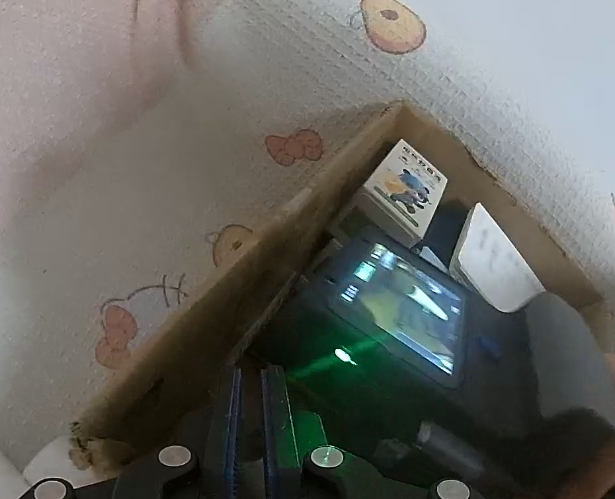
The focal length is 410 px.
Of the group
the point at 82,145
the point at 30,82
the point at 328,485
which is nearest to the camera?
the point at 328,485

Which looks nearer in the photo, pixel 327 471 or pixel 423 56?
pixel 327 471

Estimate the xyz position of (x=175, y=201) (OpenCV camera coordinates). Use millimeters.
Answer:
(-125, -47, 376)

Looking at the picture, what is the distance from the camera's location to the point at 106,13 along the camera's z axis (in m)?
0.304

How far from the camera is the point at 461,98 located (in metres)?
0.294

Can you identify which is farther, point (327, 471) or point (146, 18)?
point (146, 18)

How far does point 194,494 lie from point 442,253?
239mm

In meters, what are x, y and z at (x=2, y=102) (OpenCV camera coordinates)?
(-0.247, -0.129, 0.253)

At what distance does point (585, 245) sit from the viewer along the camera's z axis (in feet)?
0.959

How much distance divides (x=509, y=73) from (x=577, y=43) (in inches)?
3.63

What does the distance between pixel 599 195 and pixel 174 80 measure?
418 mm

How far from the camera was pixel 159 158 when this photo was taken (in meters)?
0.385

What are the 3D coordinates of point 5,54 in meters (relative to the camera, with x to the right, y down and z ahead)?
(-0.238, -0.166, 0.237)

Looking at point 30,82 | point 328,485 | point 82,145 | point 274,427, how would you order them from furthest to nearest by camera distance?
1. point 82,145
2. point 30,82
3. point 274,427
4. point 328,485

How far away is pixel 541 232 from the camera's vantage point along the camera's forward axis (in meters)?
0.301

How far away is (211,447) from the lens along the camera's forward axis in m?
0.081

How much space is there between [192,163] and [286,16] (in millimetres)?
178

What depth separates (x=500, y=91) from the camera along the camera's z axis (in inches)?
11.48

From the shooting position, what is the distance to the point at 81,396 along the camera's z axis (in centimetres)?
26.0

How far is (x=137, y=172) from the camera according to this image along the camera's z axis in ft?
1.211

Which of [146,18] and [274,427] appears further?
[146,18]

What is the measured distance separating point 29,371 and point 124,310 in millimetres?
96
